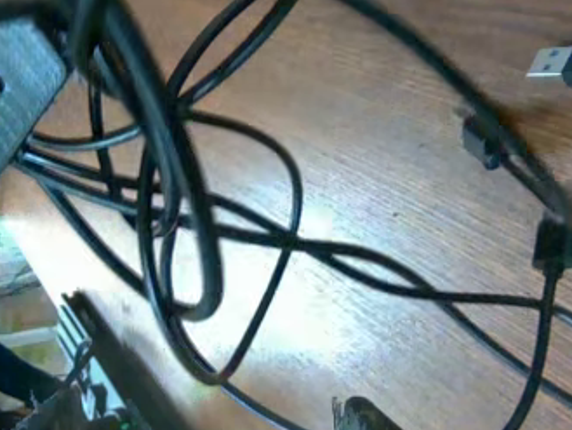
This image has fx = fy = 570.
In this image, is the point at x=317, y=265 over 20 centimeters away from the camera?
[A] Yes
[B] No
[A]
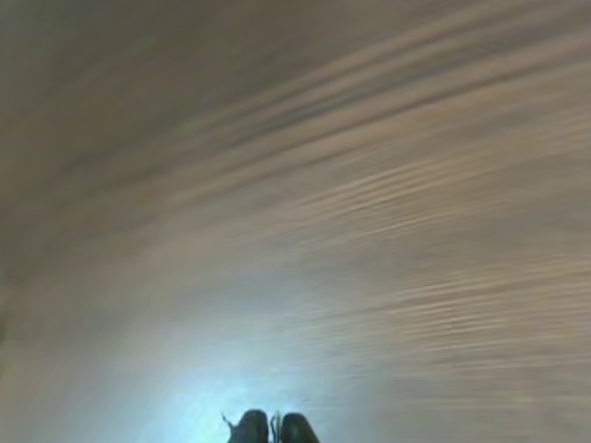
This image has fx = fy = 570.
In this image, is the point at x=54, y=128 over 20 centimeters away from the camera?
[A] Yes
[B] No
[A]
